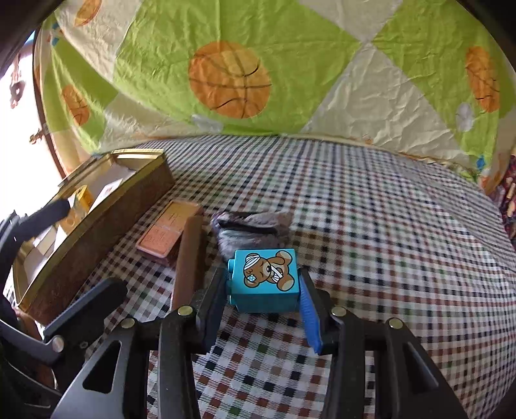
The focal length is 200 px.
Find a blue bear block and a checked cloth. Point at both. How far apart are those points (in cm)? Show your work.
Blue bear block: at (264, 284), depth ≈ 10.7 cm
Checked cloth: at (400, 238), depth ≈ 18.0 cm
Gap in the image plane ≈ 15.4 cm
Depth gap = 18.0 - 10.7 = 7.3 cm
Straight-line distance = √(gap in the image plane² + depth gap²) = √(15.4² + 7.3²) = 17.0 cm
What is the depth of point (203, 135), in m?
0.406
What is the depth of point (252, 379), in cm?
10.4
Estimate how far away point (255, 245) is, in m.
0.154
